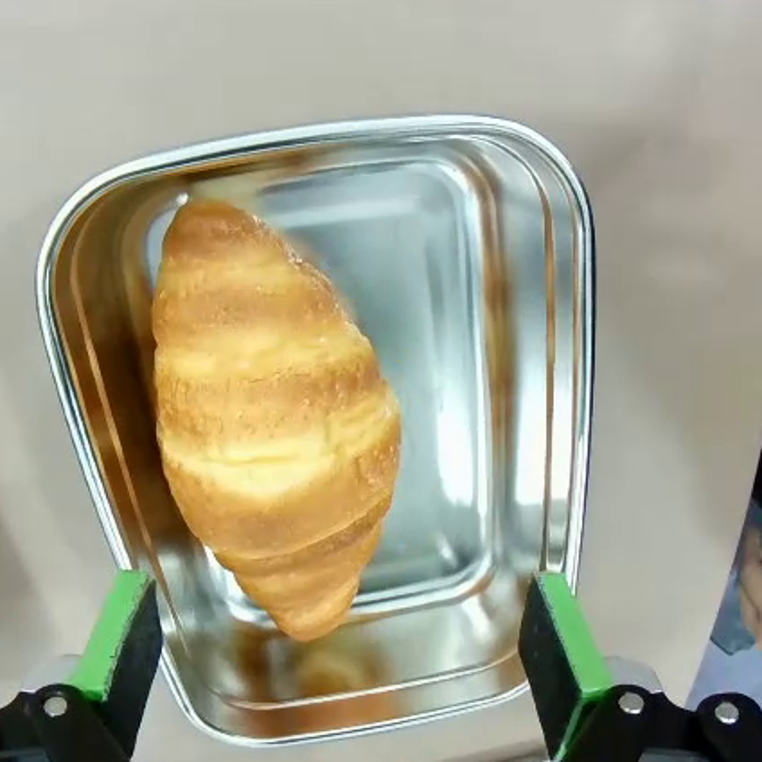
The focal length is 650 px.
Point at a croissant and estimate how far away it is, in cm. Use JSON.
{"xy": [270, 435], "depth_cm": 15.8}
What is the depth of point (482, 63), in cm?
17.2
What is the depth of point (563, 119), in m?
0.182
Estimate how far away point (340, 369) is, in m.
0.164
